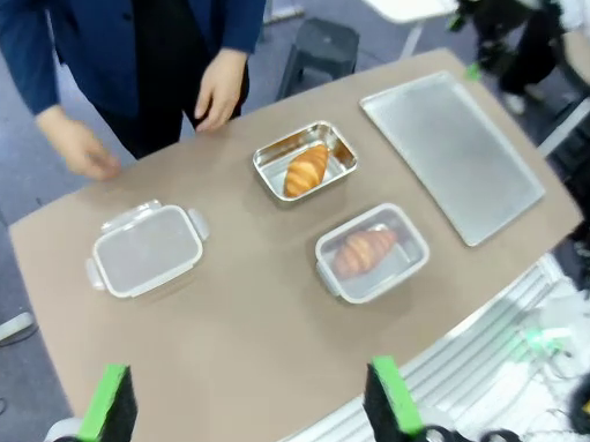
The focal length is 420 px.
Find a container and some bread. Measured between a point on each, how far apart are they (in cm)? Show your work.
Container: at (408, 257), depth ≈ 75.3 cm
Bread: at (305, 171), depth ≈ 76.6 cm
Gap across the image ≈ 25.3 cm
Depth gap = 76.6 - 75.3 = 1.3 cm
Straight-line distance = √(gap across the image² + depth gap²) = √(25.3² + 1.3²) = 25.3 cm
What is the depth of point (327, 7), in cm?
230.9
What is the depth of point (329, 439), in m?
0.769
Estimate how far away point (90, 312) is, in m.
0.709
